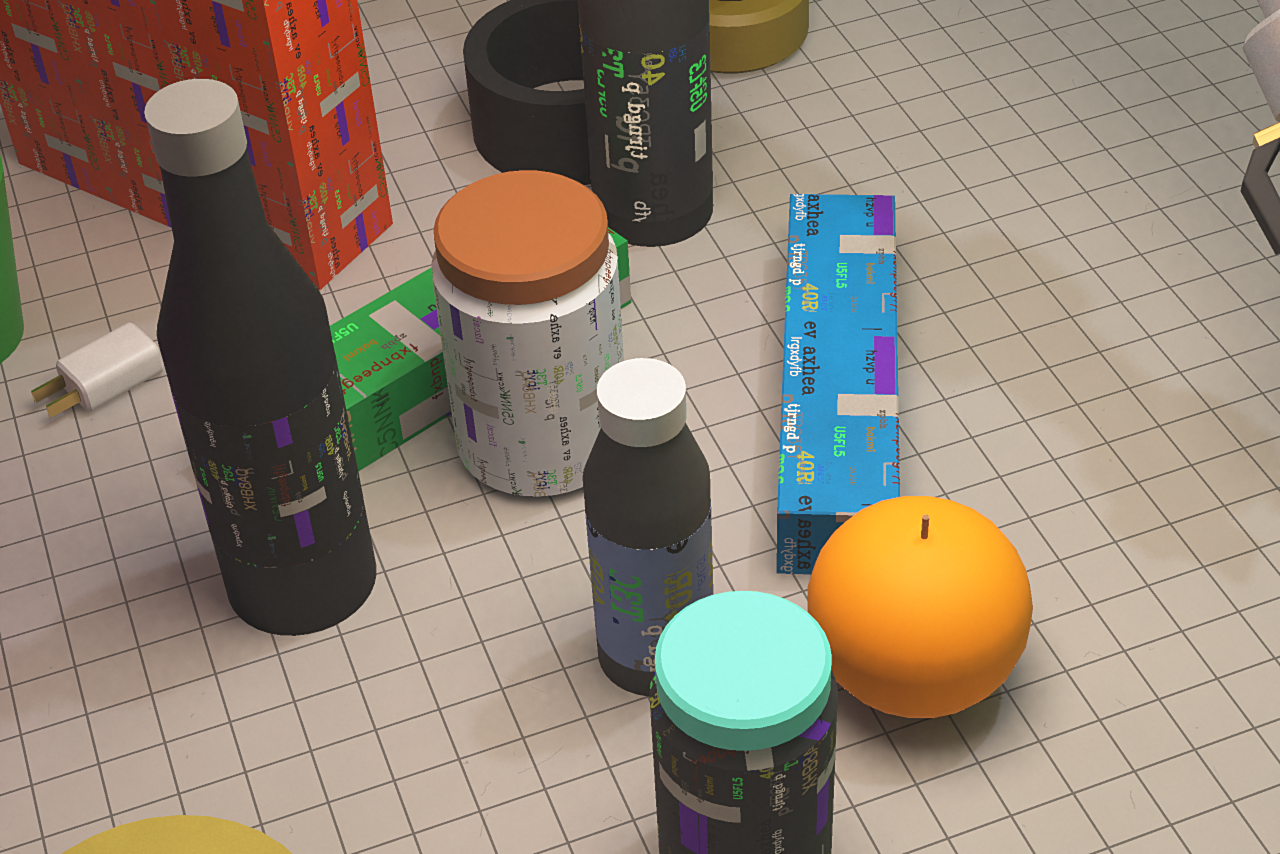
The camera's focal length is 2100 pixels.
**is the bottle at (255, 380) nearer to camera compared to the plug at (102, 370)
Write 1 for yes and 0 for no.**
1

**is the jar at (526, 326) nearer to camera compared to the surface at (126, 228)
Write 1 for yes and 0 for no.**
1

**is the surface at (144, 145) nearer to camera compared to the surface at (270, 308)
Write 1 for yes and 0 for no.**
0

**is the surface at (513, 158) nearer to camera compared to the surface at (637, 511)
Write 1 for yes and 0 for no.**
0

